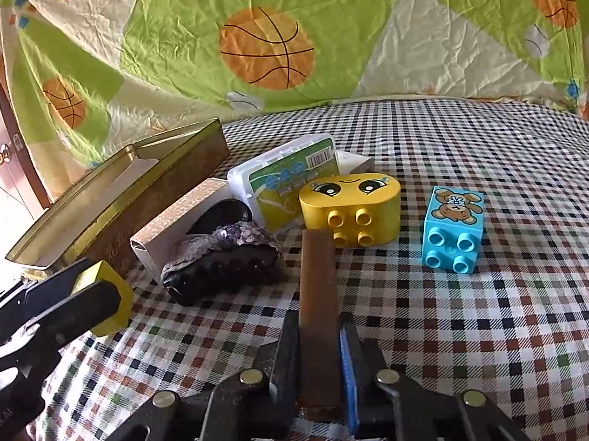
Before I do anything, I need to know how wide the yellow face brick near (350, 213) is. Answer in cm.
roughly 5.8 cm
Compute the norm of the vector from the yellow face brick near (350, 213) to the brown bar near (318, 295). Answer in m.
It comes to 0.059 m.
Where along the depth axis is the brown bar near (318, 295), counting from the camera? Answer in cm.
Looks like 12.1 cm.
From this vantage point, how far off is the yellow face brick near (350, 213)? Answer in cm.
16.0 cm from the camera.
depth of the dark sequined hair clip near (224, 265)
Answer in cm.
14.8 cm or so.
